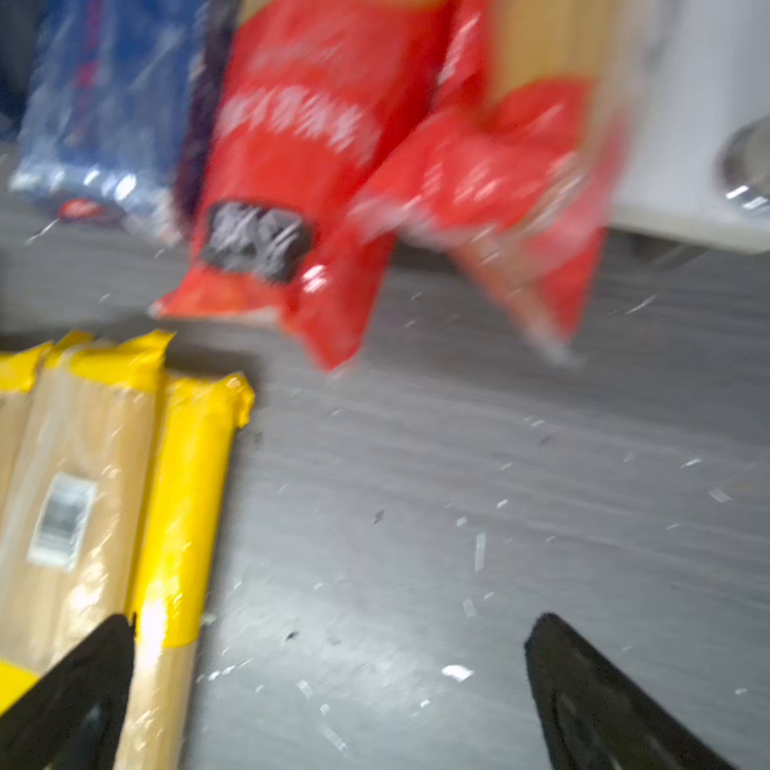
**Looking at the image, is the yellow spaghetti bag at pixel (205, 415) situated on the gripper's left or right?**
It's left for the yellow spaghetti bag at pixel (205, 415).

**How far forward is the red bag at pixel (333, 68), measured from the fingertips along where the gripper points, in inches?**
3.7 inches forward.

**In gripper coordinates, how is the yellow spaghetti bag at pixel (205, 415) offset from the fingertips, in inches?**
In the gripper's own frame, the offset from the fingertips to the yellow spaghetti bag at pixel (205, 415) is 2.5 inches left, 0.9 inches down and 5.0 inches forward.

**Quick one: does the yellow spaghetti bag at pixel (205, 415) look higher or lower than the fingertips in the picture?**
In the picture, the yellow spaghetti bag at pixel (205, 415) appears higher than the fingertips.

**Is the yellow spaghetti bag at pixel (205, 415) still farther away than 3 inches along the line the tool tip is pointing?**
yes

